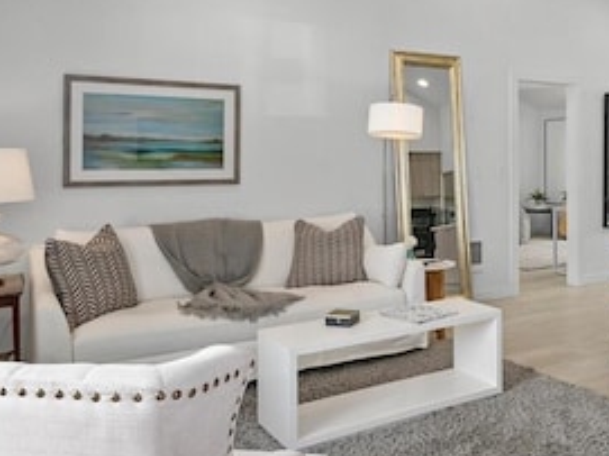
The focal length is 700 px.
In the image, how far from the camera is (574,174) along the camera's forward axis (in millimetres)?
6391

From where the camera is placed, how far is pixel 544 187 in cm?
970

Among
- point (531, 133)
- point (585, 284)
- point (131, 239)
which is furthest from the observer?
point (531, 133)

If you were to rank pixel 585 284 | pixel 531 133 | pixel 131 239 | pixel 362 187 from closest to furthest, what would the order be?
pixel 131 239 → pixel 362 187 → pixel 585 284 → pixel 531 133

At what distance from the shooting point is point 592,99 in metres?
6.36

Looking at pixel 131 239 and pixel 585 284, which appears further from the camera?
pixel 585 284

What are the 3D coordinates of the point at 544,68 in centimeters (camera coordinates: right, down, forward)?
(221, -147, 607)

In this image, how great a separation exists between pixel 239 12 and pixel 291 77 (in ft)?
1.86

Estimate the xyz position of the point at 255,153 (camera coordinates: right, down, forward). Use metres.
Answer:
(-0.32, -0.53, 4.98)

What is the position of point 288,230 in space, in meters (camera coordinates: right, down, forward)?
(-0.08, 0.01, 4.79)

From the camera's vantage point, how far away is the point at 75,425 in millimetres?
1227

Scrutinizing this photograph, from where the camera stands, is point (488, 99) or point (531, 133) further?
point (531, 133)

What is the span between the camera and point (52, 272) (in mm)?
3927

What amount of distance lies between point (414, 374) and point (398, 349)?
0.43m

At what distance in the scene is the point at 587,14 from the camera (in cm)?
624

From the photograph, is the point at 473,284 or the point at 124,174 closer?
the point at 124,174

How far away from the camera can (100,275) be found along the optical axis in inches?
158

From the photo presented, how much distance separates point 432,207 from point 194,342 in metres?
2.42

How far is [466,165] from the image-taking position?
568 cm

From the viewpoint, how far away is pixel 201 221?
4.67 meters

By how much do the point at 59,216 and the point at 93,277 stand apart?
0.76 meters

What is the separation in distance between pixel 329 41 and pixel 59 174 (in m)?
2.05

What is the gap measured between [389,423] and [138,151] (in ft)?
8.11
